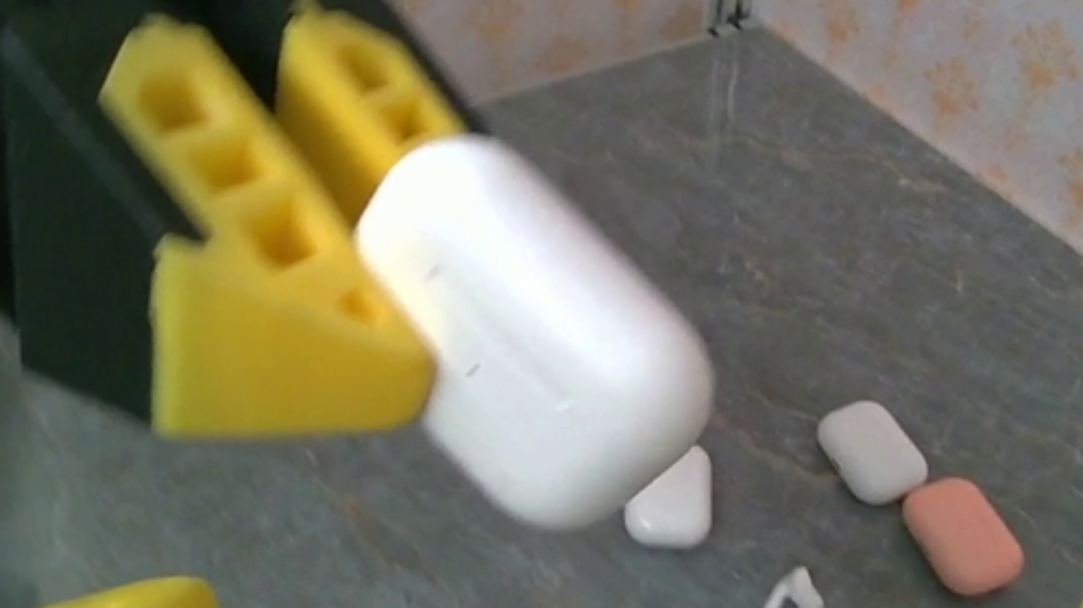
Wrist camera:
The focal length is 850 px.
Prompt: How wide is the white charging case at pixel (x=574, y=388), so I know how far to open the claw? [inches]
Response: 1.6 inches, roughly.

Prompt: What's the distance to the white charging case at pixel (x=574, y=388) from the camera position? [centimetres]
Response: 11.7 centimetres or so.

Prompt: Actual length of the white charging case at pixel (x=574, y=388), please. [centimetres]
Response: Roughly 5.7 centimetres.

